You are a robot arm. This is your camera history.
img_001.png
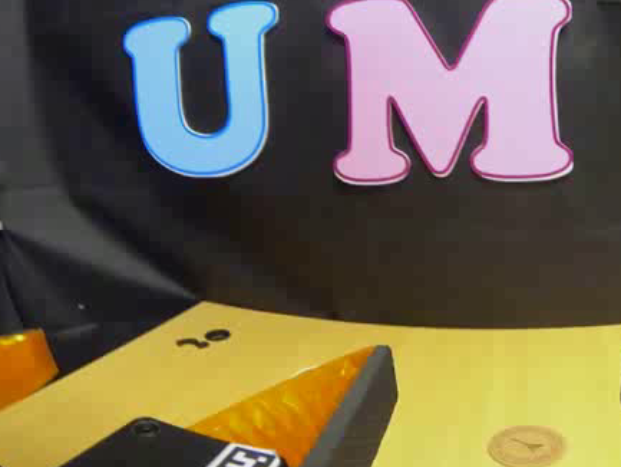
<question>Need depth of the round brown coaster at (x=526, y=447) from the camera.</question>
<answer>0.450 m</answer>
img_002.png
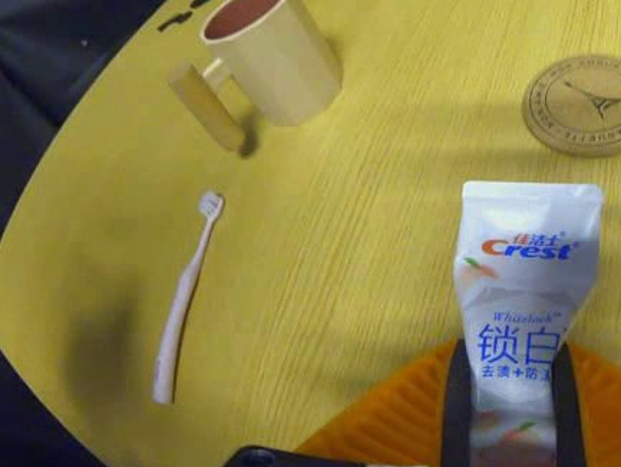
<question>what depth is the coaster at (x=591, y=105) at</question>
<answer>0.235 m</answer>
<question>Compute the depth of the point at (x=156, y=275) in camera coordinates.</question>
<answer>0.365 m</answer>
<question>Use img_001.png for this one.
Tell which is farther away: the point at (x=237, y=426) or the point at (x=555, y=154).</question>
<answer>the point at (x=555, y=154)</answer>
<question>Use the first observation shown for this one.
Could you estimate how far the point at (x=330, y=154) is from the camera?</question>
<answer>0.691 m</answer>
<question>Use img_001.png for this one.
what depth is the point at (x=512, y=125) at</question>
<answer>0.567 m</answer>
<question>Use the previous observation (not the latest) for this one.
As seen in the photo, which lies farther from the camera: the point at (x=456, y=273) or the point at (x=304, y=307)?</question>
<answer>the point at (x=304, y=307)</answer>
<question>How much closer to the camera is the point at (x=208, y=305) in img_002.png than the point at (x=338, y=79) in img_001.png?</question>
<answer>0.316 m</answer>
